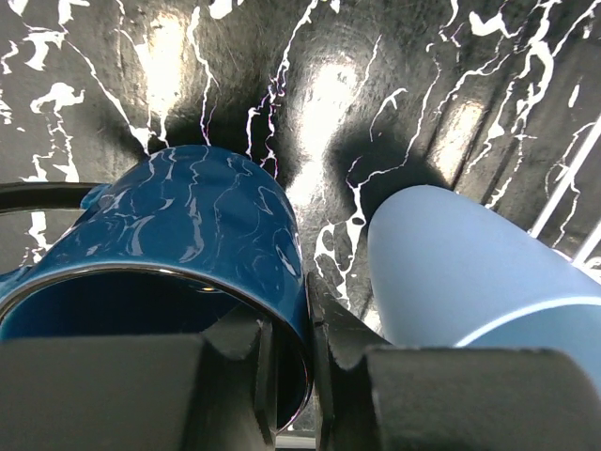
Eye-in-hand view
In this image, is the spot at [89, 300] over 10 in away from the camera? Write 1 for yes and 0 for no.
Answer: 0
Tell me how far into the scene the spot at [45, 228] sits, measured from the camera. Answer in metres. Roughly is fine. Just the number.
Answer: 0.18
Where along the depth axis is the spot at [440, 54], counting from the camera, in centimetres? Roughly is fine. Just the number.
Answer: 16
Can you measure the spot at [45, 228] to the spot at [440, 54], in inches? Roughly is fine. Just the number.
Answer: 8
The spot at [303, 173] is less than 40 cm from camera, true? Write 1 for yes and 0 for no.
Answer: 1
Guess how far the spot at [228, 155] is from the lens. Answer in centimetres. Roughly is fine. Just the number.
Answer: 15
